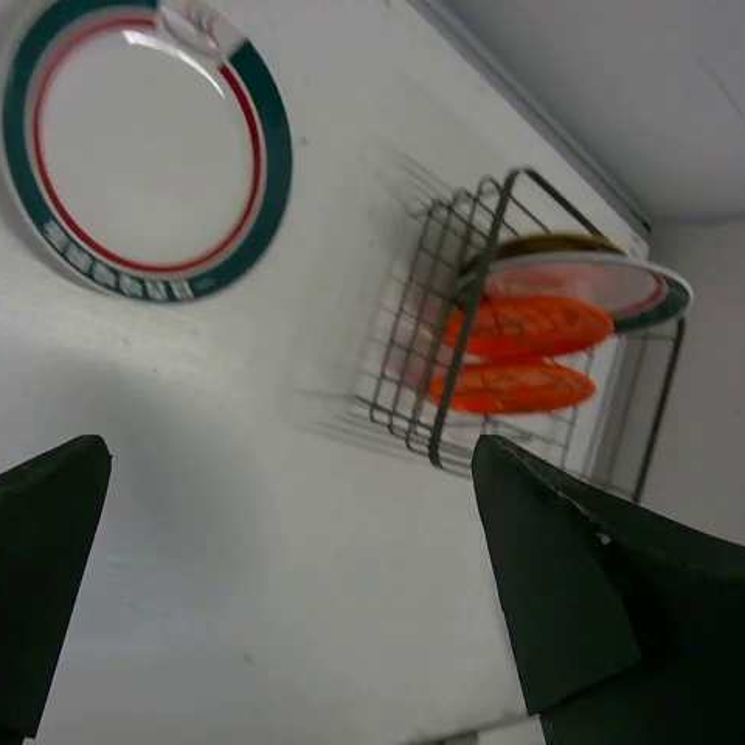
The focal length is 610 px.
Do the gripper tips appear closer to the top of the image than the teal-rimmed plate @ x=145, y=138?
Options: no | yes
no
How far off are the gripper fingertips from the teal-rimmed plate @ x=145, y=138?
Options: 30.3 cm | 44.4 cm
30.3 cm
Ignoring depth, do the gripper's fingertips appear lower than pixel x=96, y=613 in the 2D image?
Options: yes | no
no
